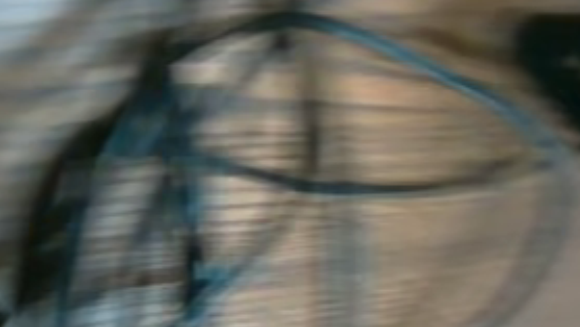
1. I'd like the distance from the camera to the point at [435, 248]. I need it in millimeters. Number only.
299
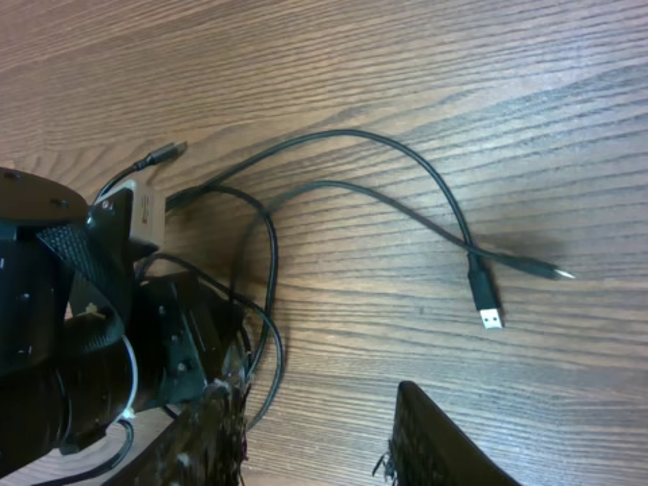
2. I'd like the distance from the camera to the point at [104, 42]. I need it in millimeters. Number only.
383
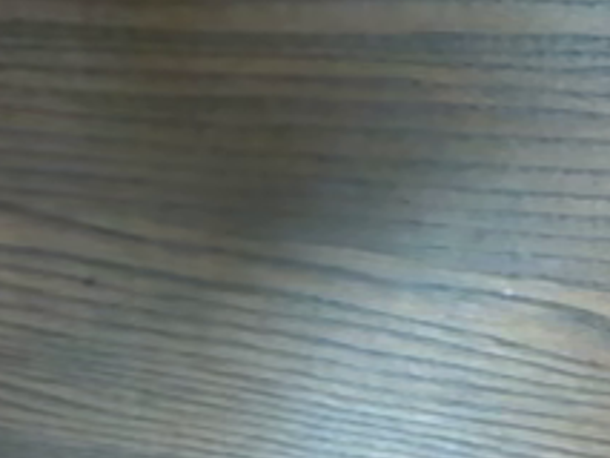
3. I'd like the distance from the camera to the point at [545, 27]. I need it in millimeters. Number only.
225
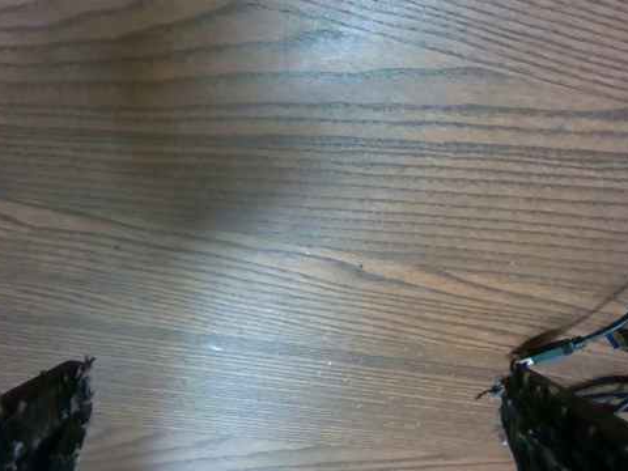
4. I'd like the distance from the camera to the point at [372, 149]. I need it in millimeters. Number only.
238
